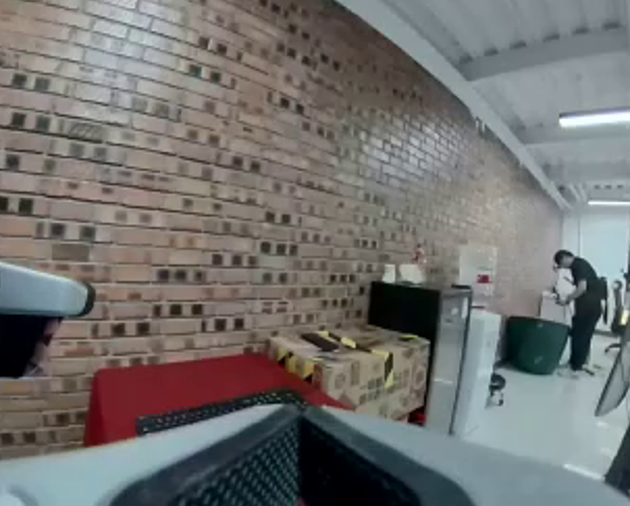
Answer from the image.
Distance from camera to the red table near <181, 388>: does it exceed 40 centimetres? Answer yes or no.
Yes
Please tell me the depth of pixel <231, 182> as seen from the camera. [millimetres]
1114 millimetres
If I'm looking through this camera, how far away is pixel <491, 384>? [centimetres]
230.5 centimetres
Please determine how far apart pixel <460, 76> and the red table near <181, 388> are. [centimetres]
282.1 centimetres
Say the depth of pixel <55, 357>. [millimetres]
762 millimetres
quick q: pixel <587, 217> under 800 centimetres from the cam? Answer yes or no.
Yes
